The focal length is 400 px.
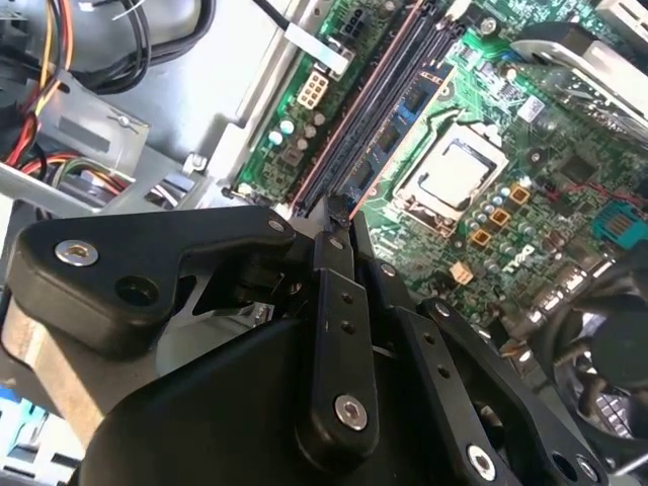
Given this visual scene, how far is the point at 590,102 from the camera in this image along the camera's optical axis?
0.191 m

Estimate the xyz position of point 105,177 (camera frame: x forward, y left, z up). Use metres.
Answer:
(0.267, 0.146, 0.043)

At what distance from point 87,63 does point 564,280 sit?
356mm

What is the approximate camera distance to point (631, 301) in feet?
0.714

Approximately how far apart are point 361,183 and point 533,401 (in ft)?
0.311

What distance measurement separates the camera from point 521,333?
284 millimetres

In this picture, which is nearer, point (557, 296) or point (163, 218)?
point (163, 218)

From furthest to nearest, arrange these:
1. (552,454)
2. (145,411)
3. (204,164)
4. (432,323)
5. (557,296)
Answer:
(557,296), (204,164), (432,323), (552,454), (145,411)

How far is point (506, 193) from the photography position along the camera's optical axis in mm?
259

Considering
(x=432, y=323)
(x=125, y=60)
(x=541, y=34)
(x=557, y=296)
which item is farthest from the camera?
(x=557, y=296)

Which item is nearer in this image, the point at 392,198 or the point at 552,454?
the point at 552,454

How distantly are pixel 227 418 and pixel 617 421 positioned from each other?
8.54 inches

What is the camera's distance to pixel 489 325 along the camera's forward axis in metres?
0.321

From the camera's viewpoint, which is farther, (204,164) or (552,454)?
(204,164)

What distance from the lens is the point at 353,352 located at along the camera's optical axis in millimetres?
77

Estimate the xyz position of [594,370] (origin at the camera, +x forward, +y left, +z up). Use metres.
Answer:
(0.217, -0.149, -0.070)

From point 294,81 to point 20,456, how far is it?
226mm

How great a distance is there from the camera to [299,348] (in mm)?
82

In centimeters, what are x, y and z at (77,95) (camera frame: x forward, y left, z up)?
(20.0, 12.4, 7.4)

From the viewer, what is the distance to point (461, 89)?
23.7 centimetres

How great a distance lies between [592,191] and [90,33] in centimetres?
33.5

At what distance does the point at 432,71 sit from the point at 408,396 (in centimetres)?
12.1

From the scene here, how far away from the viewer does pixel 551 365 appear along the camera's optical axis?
240 mm
